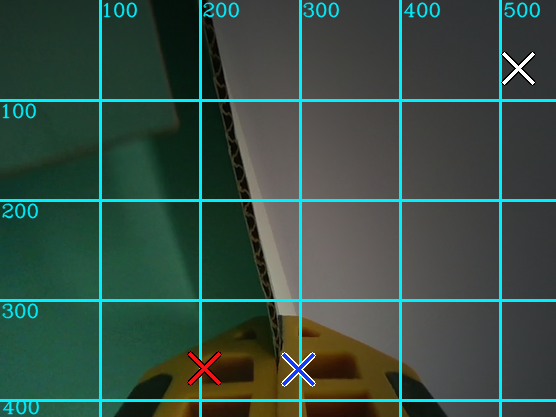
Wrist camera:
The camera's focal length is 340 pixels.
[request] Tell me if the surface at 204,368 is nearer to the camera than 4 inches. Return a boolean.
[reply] true
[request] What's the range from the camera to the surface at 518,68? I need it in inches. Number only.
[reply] 13.5
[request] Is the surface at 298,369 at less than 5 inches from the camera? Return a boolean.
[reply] true
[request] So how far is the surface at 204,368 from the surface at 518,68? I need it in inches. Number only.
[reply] 16.4
